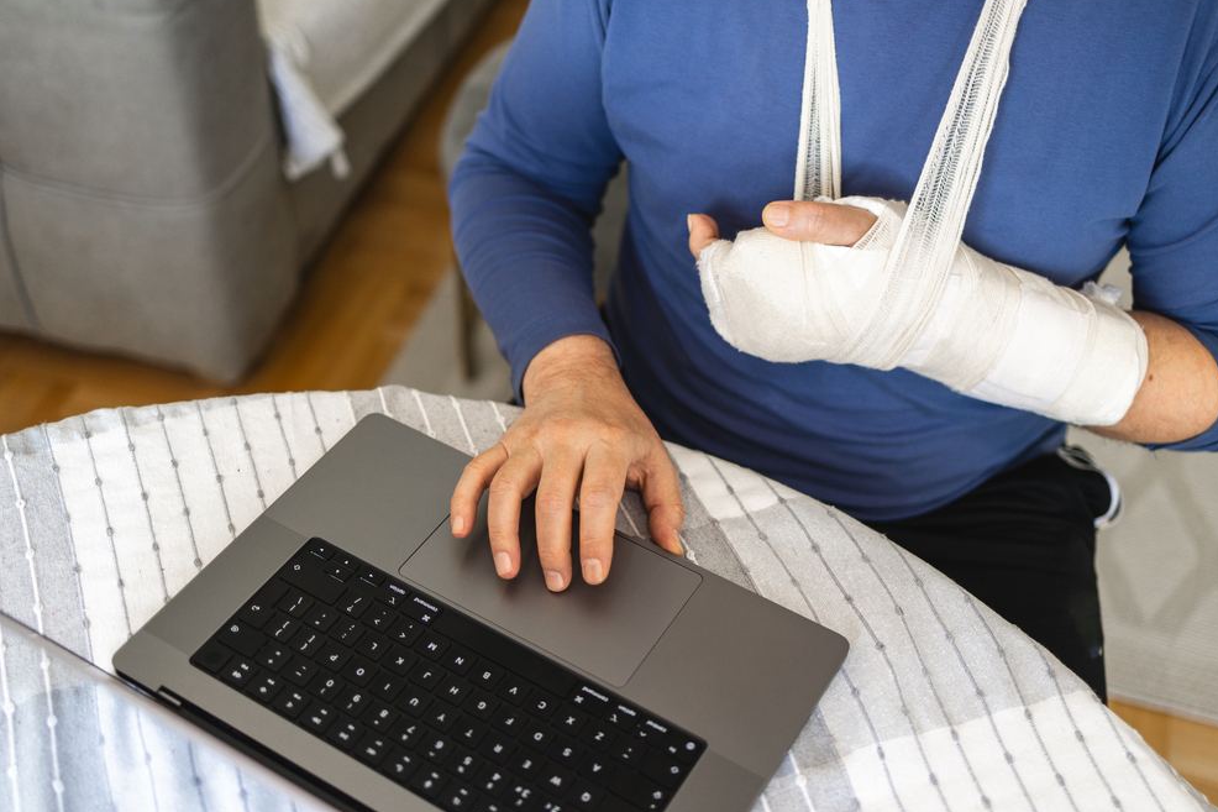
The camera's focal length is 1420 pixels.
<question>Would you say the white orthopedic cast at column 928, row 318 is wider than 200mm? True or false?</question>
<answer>false</answer>
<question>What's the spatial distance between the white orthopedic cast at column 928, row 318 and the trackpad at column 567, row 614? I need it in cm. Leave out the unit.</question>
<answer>30.0</answer>
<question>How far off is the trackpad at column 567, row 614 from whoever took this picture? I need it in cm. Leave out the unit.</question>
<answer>82.2</answer>
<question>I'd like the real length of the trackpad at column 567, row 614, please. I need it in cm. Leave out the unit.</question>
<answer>15.9</answer>
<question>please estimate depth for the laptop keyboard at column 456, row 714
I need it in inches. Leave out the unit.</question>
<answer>30.5</answer>
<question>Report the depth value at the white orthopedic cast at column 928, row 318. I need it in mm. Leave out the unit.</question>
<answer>904</answer>
